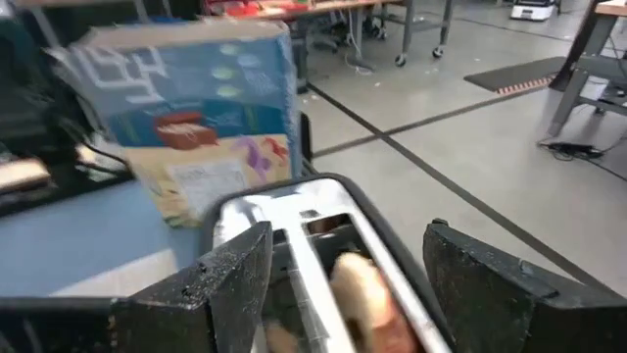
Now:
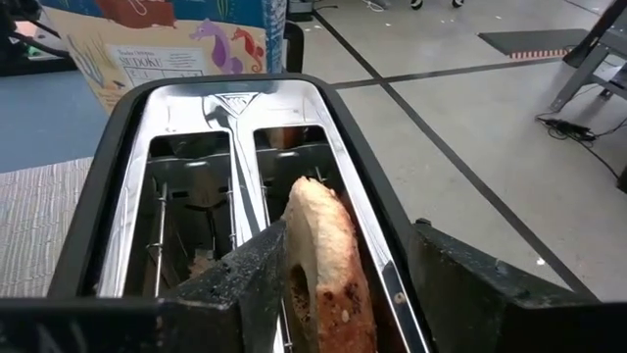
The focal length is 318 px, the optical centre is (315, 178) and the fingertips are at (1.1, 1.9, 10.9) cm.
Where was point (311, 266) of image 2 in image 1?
[362, 316]
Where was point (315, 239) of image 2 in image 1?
[361, 296]
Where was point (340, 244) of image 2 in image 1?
[381, 295]
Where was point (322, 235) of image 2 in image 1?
[366, 292]
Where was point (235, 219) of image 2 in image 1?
[298, 291]
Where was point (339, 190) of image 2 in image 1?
[372, 258]
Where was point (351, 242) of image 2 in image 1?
[388, 293]
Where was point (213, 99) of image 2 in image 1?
[266, 204]
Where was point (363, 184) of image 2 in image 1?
[388, 250]
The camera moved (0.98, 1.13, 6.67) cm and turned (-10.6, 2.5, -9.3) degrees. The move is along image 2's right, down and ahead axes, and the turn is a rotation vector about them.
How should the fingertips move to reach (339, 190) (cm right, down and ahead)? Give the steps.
Match in image 1: (372, 258)
Lens distortion: small
With the camera's turn undone = (372, 258) rotated by (10.6, -2.5, 9.3) degrees = (348, 204)
Shift in y = 204 - 190 = 14 px
Pixels from centre = 204 - 178 = 26 px
Depth = (focal length × move down - pixels from centre × move ahead) / shift = (318 × 1.13 - 26 × 6.67) / 14 = (359.34 - 173.42) / 14 = 185.92 / 14 = 13.3 cm
Right of the camera = (x - centre x) × depth / focal length = (339 - 315) × 13.3 / 318 = 1.0 cm
Down from the camera = (y - centre y) × depth / focal length = (190 - 178) × 13.3 / 318 = 0.5 cm
From the fingertips = (right, down, depth) - fingertips = (1.0, 0.5, 13.3) - (1.1, 1.9, 10.9) = (-0.1, -1.4, 2.4) cm
Would the fingertips close on that exact spot? no
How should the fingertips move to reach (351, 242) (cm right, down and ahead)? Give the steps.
Match in image 1: (388, 293)
Lens distortion: small
With the camera's turn undone = (388, 293) rotated by (10.6, -2.5, 9.3) degrees = (357, 238)
Shift in x = 357 - 351 = 6 px, too small to triangulate
Depth ≈ 10.1 cm
Right of the camera = (x - centre x) × depth / focal length = (351 - 315) × 10.1 / 318 = 1.1 cm
Down from the camera = (y - centre y) × depth / focal length = (242 - 178) × 10.1 / 318 = 2.0 cm
From the fingertips = (right, down, depth) - fingertips = (1.1, 2.0, 10.1) - (1.1, 1.9, 10.9) = (0.0, 0.1, -0.8) cm
Would the fingertips close on that exact spot? yes
